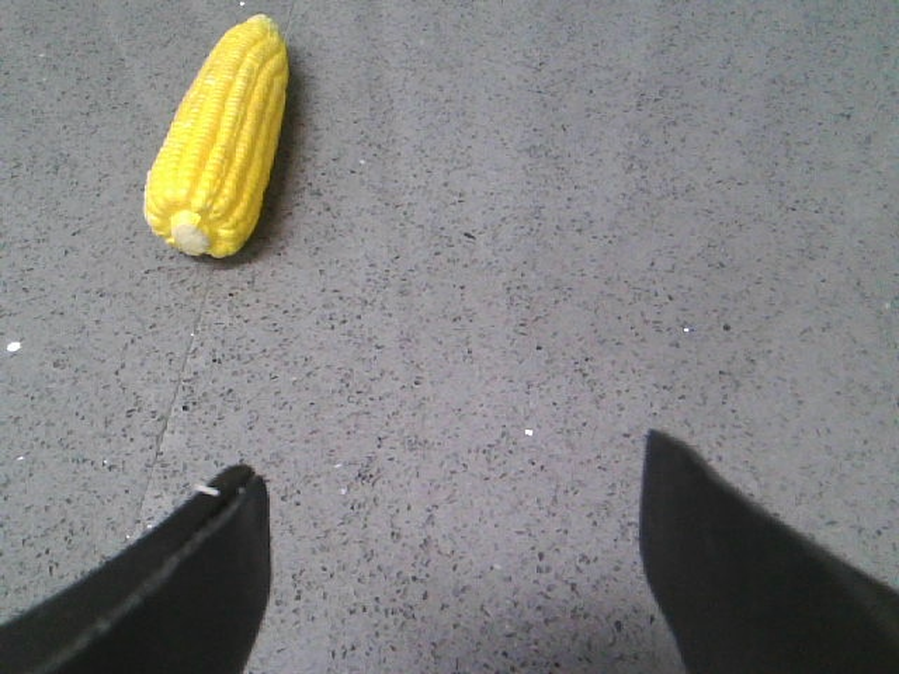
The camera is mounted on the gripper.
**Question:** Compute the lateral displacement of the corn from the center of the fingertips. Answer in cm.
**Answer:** 10.9 to the left

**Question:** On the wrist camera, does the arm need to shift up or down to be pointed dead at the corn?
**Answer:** up

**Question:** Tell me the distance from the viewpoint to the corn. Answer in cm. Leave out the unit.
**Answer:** 30.5

